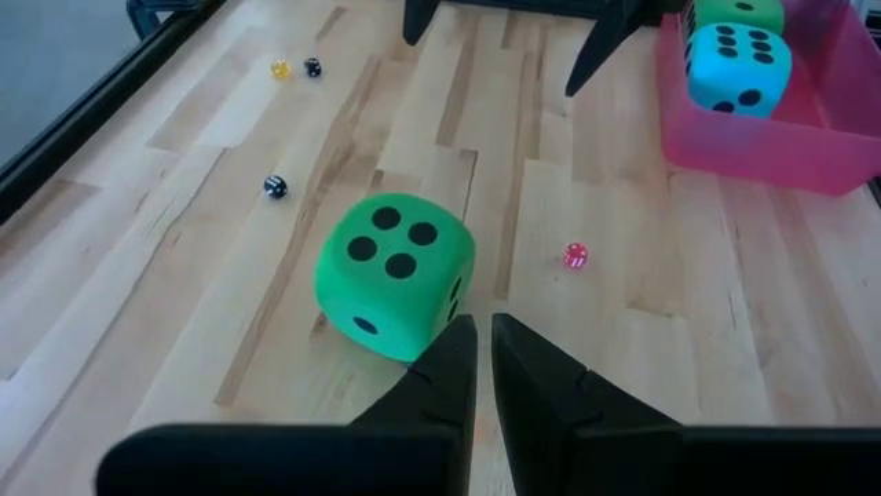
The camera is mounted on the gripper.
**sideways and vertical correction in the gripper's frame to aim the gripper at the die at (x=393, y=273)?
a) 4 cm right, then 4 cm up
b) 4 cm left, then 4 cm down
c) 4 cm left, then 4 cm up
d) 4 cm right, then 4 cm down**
b)

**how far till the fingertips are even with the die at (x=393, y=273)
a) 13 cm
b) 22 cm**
a)

